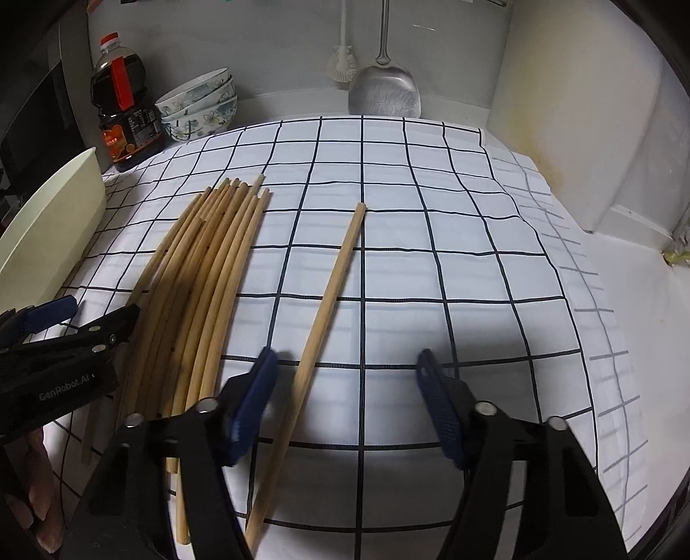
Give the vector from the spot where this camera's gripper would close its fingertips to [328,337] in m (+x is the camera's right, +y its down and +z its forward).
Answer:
(-0.010, -0.015, 0.003)

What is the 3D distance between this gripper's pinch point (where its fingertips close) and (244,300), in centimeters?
6.9

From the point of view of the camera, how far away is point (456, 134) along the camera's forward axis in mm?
247

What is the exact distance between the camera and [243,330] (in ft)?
0.437

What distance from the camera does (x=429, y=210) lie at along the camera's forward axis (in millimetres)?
188

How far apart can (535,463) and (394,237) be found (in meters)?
0.152

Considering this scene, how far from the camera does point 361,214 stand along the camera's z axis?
0.183 meters

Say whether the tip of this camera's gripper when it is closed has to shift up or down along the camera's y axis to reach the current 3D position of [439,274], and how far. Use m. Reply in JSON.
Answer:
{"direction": "up", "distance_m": 0.048}

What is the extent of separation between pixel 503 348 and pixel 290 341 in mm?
114

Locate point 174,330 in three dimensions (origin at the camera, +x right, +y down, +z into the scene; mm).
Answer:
(-99, 21, 128)

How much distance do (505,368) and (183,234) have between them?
9.32 inches

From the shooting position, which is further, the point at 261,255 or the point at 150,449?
the point at 261,255

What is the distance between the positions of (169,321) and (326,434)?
0.109 m

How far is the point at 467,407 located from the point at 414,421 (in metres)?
0.039

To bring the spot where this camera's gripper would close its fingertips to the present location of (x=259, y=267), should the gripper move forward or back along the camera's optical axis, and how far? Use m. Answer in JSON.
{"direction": "forward", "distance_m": 0.029}

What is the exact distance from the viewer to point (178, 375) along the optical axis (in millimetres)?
113

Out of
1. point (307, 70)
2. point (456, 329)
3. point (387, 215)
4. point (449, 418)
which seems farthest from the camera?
point (307, 70)

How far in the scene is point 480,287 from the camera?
0.486ft

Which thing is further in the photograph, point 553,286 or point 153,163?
point 153,163

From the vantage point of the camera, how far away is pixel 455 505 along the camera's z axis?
0.080 metres

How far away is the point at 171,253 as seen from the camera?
16.6 cm

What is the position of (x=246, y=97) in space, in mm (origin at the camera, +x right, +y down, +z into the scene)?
(-162, -319, 319)

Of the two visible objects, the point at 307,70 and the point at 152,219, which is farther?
the point at 307,70

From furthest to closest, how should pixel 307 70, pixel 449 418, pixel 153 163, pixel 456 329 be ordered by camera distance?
pixel 307 70 → pixel 153 163 → pixel 456 329 → pixel 449 418

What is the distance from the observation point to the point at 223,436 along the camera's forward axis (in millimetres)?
65

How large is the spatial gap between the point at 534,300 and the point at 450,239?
71 millimetres

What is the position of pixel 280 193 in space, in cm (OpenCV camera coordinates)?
(-5.5, -8.4, 20.4)
